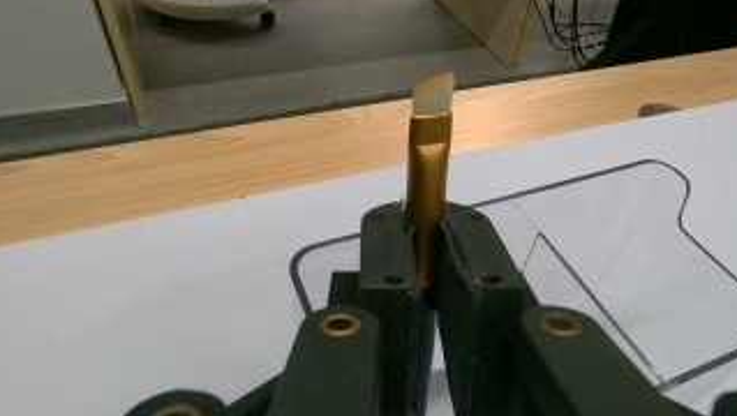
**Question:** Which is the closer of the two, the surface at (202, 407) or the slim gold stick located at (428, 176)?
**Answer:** the surface at (202, 407)

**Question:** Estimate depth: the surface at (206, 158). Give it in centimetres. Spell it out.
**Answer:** thirty-four centimetres

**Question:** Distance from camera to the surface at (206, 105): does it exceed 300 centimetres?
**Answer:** no

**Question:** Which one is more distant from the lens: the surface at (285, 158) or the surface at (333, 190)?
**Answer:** the surface at (285, 158)

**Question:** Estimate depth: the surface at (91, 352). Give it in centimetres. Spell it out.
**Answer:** twenty-one centimetres

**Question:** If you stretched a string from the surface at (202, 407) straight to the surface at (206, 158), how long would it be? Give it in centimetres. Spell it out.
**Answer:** thirty centimetres

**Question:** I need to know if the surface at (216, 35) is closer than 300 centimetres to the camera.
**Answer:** yes

